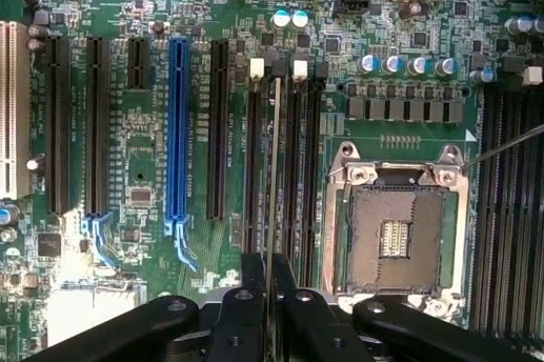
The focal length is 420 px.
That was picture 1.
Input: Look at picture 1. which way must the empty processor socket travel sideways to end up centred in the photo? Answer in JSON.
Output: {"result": "left"}
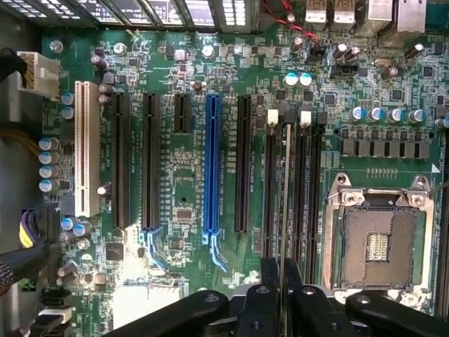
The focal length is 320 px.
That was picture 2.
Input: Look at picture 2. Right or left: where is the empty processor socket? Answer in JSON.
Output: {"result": "right"}
